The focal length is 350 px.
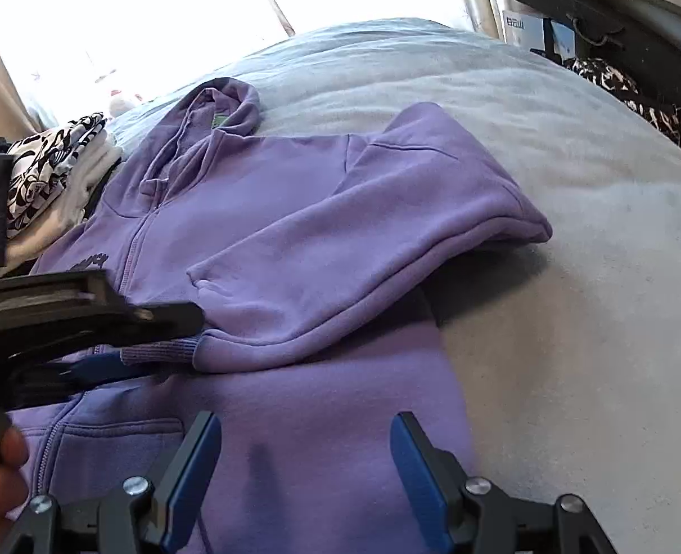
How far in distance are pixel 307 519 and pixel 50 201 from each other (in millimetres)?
559

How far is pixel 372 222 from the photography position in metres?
0.191

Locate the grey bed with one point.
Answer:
(613, 334)

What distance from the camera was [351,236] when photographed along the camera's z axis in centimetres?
19.3

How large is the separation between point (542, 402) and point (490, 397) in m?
0.028

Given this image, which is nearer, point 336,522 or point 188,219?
point 336,522

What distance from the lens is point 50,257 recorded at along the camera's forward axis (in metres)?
0.372

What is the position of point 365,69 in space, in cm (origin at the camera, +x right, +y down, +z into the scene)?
(5.3, -37.3, 53.6)

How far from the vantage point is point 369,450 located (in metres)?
0.122

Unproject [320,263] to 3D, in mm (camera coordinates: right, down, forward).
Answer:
(-11, -7, 192)

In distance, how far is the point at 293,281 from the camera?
0.637 feet

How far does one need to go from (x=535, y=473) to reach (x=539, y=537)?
0.240ft

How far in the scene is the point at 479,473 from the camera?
121 mm

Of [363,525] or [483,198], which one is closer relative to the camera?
[363,525]

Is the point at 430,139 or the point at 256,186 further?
the point at 256,186

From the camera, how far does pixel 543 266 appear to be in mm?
190

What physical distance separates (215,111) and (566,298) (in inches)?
21.26

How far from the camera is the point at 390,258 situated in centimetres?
16.4
